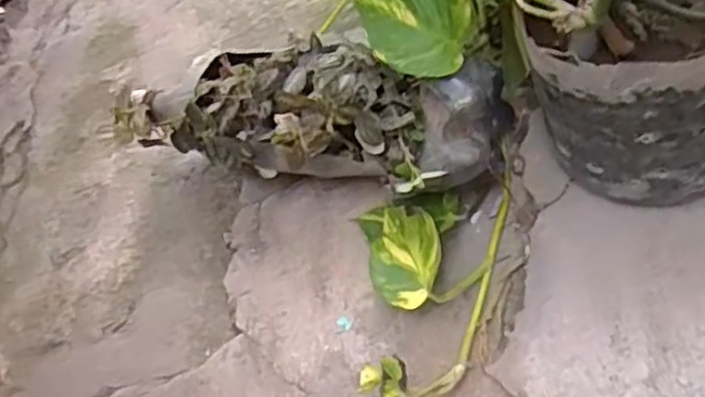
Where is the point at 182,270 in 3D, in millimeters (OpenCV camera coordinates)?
(-143, 61, 608)

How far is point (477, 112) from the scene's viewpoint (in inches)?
19.81

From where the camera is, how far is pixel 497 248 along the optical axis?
54.4cm

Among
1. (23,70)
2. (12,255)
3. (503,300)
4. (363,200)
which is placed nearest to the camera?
(503,300)

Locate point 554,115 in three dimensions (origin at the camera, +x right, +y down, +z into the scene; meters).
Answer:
(0.133, -0.055, 0.488)

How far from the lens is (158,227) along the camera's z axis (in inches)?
25.95

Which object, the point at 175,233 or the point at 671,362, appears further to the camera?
the point at 175,233

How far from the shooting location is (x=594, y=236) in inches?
20.68

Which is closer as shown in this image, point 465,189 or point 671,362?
point 671,362

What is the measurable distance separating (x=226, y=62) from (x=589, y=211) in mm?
307

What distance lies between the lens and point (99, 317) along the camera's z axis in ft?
1.98

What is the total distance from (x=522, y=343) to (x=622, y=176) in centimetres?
13.0

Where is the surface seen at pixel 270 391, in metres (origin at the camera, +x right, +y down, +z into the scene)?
(-0.059, 0.139, 0.523)

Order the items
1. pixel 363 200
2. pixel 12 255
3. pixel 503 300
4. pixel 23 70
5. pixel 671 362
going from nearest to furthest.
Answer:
pixel 671 362
pixel 503 300
pixel 363 200
pixel 12 255
pixel 23 70

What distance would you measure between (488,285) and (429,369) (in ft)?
0.25

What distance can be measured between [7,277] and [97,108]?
0.752ft

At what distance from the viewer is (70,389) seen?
567 millimetres

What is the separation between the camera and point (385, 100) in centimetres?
52.2

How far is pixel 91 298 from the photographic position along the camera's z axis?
620 millimetres

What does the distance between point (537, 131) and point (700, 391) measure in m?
0.23

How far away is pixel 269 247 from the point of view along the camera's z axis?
0.59 meters

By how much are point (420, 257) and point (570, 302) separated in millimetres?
106
